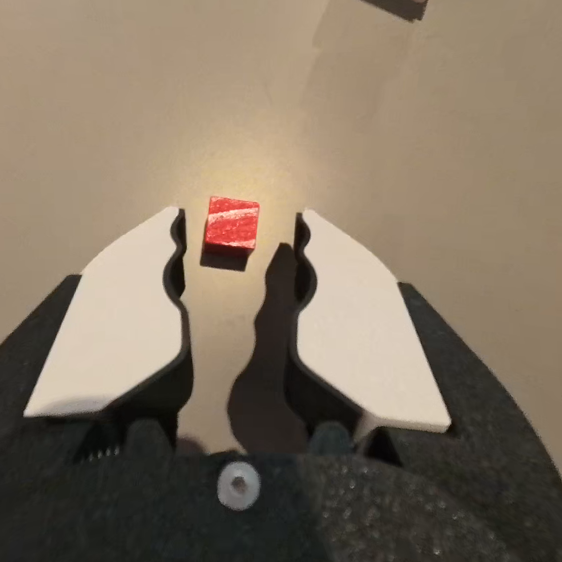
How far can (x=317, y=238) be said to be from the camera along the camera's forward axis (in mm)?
109

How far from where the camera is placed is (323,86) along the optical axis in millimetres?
181

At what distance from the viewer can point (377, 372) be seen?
7.5 cm

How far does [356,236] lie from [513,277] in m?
0.080

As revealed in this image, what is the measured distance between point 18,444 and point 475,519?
67 millimetres

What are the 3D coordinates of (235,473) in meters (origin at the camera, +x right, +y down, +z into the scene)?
(-0.007, 0.027, 0.055)

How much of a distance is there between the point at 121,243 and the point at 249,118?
10.4 cm

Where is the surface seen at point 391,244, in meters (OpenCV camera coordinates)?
(0.051, -0.019, 0.177)

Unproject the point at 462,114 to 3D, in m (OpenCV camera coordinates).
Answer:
(0.097, -0.091, 0.196)

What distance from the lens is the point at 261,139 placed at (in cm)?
16.9

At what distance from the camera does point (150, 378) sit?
0.221 feet

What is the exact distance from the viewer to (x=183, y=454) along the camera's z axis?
0.145 meters

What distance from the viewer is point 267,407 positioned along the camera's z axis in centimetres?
15.5

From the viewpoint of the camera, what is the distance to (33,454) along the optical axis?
55 millimetres

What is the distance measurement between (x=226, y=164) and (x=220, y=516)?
0.144m

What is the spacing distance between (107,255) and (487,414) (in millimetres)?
92

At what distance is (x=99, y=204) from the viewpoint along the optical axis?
0.148m

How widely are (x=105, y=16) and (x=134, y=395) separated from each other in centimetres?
19.2
